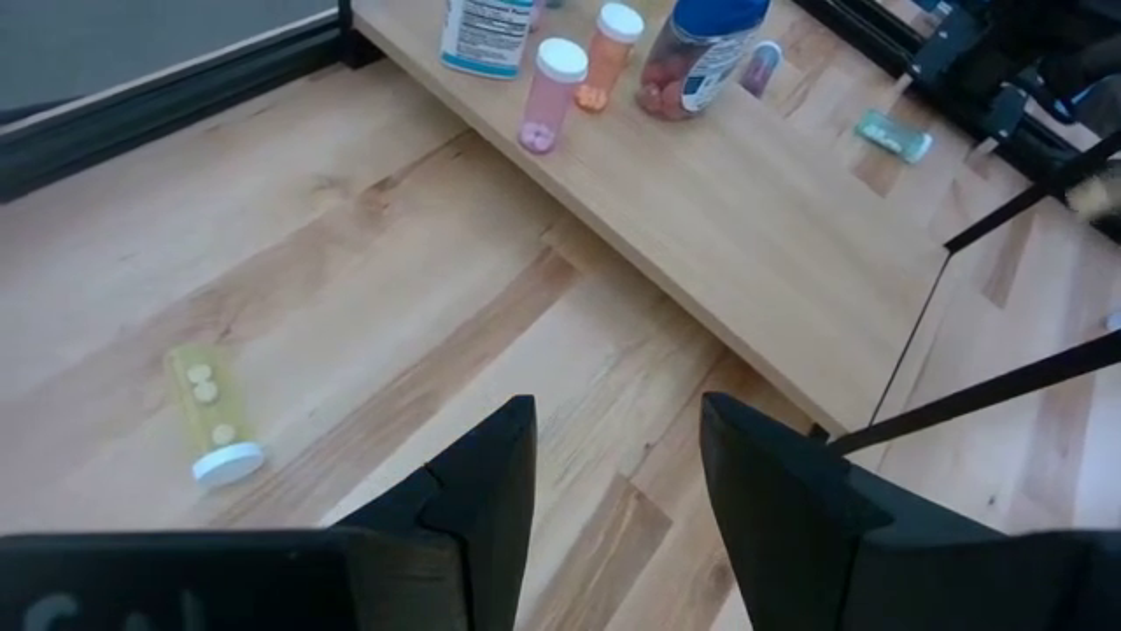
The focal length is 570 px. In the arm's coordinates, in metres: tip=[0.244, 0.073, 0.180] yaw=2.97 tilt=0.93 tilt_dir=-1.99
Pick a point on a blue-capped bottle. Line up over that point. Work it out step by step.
Blue-capped bottle: pixel (697, 49)
Spot straight below the gripper: (464, 561)
Gap right in the picture ≈ 0.097 m
Gap up in the picture ≈ 0.273 m
Picture right, in the arm's axes = (cos(yaw), sin(yaw)) = (cos(2.97), sin(2.97)) = (-0.985, 0.171)
Picture up, in the arm's axes = (-sin(yaw), cos(yaw)) = (-0.171, -0.985)
Move = gap right · picture right + gap up · picture up = 0.097 · (-0.985, 0.171) + 0.273 · (-0.171, -0.985) = (-0.142, -0.252) m
Goal = tip + move = (0.244, 0.073) + (-0.142, -0.252) = (0.102, -0.179) m
Length of the move = √((-0.142)² + (-0.252)²) = 0.289 m
Already lined up (within 0.02 m)? 0.289 ≥ 0.02, so no
